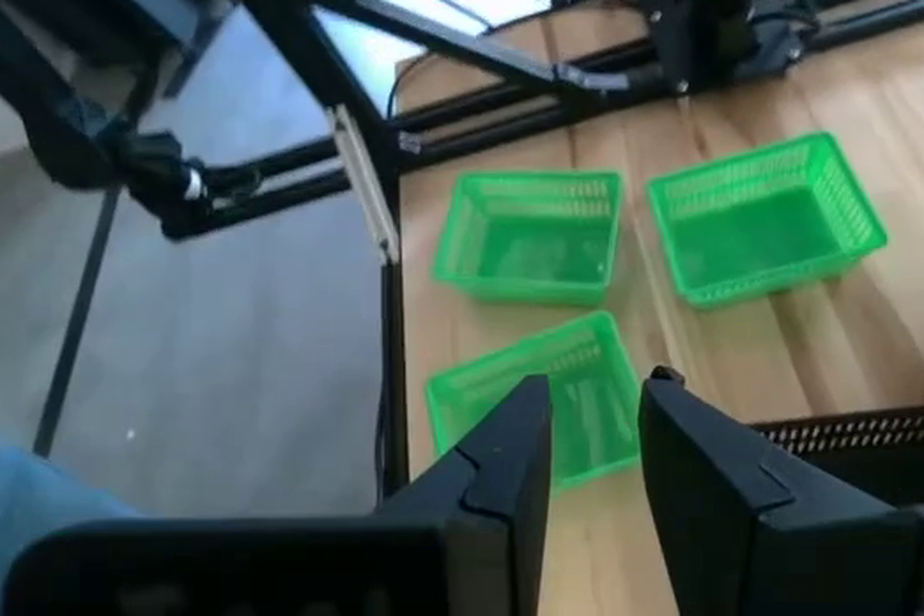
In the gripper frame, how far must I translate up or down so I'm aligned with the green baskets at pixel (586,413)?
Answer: Down: 0.19 m.
